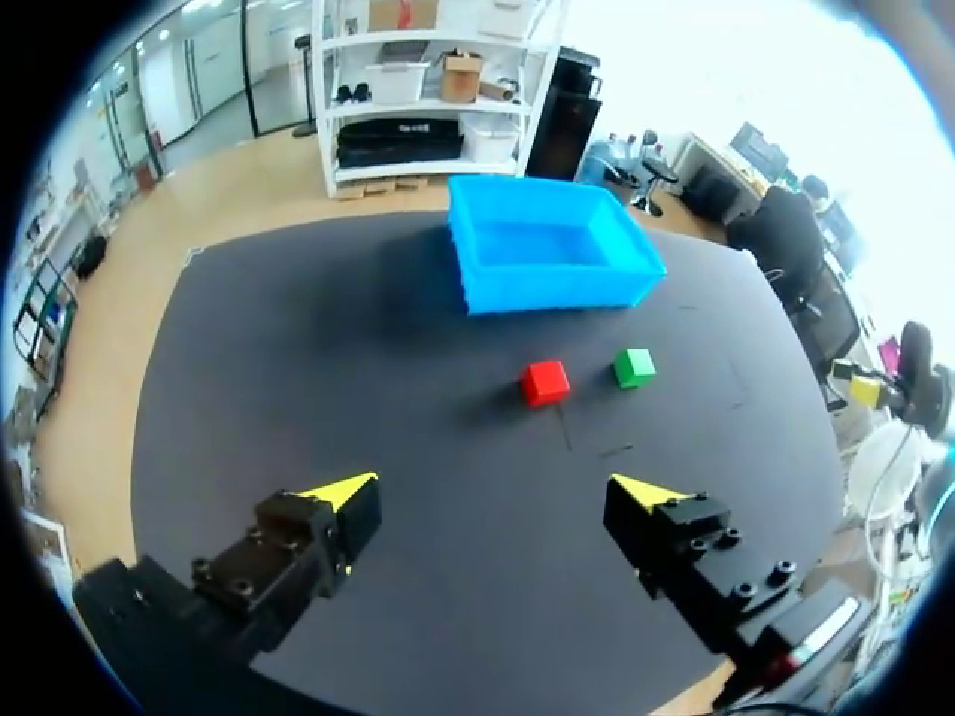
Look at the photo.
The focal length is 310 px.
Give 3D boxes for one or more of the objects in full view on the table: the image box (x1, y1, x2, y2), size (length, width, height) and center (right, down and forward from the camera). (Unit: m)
- red cube: [521, 361, 570, 407]; [0.034, 0.031, 0.030]; [0.058, 0.025, 0.275] m
- green cube: [613, 349, 655, 389]; [0.039, 0.032, 0.030]; [0.158, 0.013, 0.295] m

